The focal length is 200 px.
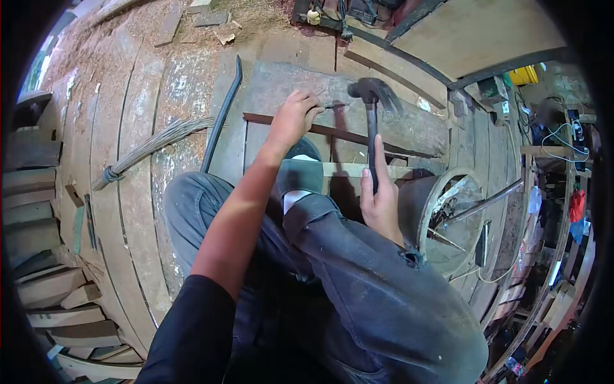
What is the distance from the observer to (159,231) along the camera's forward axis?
0.46 metres

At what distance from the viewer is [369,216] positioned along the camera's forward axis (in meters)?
0.31

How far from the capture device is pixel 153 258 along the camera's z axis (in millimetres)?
463

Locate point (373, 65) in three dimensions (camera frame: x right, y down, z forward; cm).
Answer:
(20.5, -38.5, 46.0)

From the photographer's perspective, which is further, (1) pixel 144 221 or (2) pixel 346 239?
(1) pixel 144 221

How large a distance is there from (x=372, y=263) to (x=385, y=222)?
0.331 feet

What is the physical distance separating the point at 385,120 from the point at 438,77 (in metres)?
0.34

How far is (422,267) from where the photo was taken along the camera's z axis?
0.600 ft

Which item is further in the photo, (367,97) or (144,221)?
(144,221)

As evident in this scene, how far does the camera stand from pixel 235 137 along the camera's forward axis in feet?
1.48

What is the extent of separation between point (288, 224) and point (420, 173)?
0.45 m

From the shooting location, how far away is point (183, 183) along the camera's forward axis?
1.060 feet

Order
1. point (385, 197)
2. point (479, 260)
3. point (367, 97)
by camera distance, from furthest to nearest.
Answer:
point (479, 260)
point (385, 197)
point (367, 97)

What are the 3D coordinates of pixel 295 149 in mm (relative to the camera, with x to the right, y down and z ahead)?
(-21, -104, 433)

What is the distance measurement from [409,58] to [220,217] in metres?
0.66

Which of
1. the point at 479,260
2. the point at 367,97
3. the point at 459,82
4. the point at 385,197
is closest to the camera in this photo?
the point at 367,97

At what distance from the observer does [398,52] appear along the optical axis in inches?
16.85

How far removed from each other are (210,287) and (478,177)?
3.231 ft

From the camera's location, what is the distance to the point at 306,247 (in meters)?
0.32

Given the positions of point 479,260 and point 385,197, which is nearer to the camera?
point 385,197

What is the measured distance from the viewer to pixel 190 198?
0.32 m

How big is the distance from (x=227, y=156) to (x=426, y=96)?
642 mm

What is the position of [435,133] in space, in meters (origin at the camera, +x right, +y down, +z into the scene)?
(0.375, -0.180, 0.453)
